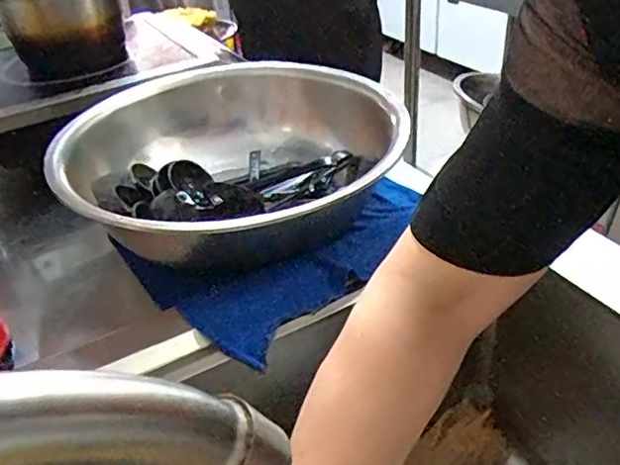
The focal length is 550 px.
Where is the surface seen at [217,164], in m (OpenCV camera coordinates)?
(-0.116, -0.085, 0.695)

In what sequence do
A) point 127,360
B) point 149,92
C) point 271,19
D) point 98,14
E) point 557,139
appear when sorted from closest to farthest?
point 557,139 < point 127,360 < point 149,92 < point 98,14 < point 271,19

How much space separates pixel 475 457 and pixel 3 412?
0.62 m

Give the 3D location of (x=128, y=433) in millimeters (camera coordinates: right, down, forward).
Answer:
(-33, 37, 101)

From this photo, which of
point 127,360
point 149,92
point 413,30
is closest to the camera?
point 127,360

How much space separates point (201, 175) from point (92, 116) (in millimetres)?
140

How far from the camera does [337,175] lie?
629 millimetres

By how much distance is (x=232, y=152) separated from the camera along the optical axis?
0.69m

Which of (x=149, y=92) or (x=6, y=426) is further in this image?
(x=149, y=92)

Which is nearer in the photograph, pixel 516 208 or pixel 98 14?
pixel 516 208

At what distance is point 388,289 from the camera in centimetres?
31.0

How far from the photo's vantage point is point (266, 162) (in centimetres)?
70.2

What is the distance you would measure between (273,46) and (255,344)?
0.88m

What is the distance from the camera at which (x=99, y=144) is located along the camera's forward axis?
2.043 ft

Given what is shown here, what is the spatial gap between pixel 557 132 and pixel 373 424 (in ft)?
0.61

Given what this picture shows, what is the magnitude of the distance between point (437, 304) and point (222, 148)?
443 millimetres

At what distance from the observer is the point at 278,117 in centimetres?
65.1

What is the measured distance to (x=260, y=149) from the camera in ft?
2.26

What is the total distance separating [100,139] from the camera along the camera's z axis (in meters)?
0.62

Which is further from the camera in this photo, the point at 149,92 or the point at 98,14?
the point at 98,14

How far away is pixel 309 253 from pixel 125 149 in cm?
27.2

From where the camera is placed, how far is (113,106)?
2.086ft

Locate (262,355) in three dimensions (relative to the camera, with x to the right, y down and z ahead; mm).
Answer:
(-37, 97, 433)
